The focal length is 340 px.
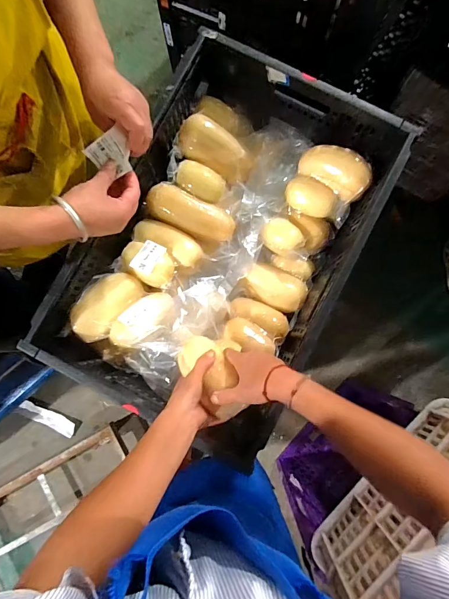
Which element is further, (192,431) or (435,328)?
(435,328)

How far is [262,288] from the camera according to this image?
2.226ft

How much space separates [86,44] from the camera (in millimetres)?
429

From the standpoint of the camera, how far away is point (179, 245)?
628 millimetres

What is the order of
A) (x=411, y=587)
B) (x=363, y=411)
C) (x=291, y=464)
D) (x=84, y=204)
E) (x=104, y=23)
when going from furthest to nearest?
(x=104, y=23), (x=291, y=464), (x=84, y=204), (x=363, y=411), (x=411, y=587)

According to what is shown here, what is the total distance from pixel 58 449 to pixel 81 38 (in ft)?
4.172

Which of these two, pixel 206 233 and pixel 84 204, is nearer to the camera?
pixel 84 204

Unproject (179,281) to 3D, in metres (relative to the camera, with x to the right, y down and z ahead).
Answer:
(-0.082, -0.034, 0.625)

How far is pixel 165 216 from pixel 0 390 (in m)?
0.841

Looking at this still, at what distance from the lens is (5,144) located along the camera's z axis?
45.1 centimetres

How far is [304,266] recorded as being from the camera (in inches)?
27.05

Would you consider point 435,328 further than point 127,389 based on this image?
Yes

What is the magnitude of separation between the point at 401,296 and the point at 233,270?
0.977 metres

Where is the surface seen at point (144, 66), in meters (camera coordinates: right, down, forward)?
(-0.347, -1.015, 1.501)

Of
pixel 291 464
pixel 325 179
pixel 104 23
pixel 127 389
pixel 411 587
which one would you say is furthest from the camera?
pixel 104 23

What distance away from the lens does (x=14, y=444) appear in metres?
1.298

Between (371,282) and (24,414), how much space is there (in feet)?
4.633

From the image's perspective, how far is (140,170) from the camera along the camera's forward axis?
0.610 m

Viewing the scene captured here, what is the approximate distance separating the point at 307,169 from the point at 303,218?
87 mm

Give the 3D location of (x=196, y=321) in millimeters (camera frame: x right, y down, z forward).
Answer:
(-48, 39, 605)

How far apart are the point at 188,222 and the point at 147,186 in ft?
0.332

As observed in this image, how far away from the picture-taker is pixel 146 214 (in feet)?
2.115

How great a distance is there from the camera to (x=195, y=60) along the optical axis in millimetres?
571
